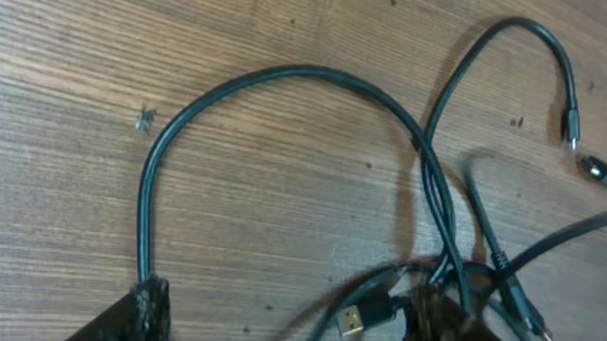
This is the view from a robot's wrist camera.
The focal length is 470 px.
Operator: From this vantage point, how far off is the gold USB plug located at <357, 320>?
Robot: It's about 24.8 centimeters away.
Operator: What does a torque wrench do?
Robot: It tightens a fastener to a set amount of torque.
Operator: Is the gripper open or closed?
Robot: The gripper is open, with a wide gap between its fingers.
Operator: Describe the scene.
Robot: Several dark cables lie looped and tangled on a brown, wood-grained surface. A USB plug sits near the bottom, and smaller connectors are visible on the right. Two dark gripper fingers show at the bottom edge.
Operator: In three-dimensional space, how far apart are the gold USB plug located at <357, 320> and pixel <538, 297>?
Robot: I get 14.5 centimeters.
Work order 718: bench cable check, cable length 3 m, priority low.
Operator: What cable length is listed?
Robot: The listed cable length is 3 m.
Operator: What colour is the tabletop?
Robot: The tabletop is brown.
